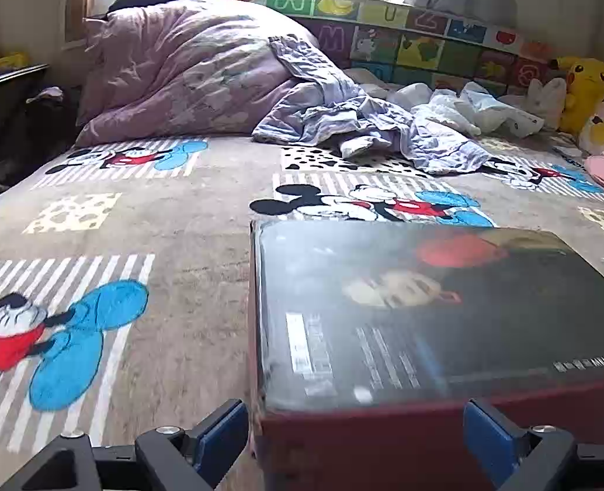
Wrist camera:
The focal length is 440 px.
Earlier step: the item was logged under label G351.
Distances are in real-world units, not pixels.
[request] Distance from the point at (252, 133) to the point at (368, 239)?
[reply] 807 mm.
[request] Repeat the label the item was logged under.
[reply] G351
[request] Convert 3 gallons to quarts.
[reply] 12 quarts
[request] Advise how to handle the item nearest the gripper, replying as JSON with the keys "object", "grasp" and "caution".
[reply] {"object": "box", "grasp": "close the fingers on opposite sides if they open wide enough, and keep it level", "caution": "squeeze gently so the sides are not crushed"}
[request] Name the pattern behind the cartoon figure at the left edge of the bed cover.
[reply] Grey and white stripes
[request] Give the 3D distance separating the bed seen at (173, 275) and the purple duvet seen at (191, 69).
[reply] 747 mm.
[request] What depth would a depth sensor at the camera report for the purple duvet seen at (191, 69)?
[reply] 1027 mm.
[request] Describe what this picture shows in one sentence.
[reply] A gripper's two fingers are at either side of a dark-topped box with red sides, resting on a bed with a cartoon-print cover, with rumpled bedding and yellow plush toys behind.
[request] Which would the camera see as farther away: the point at (368, 239) or the bed seen at (173, 275)?
[reply] The bed seen at (173, 275).
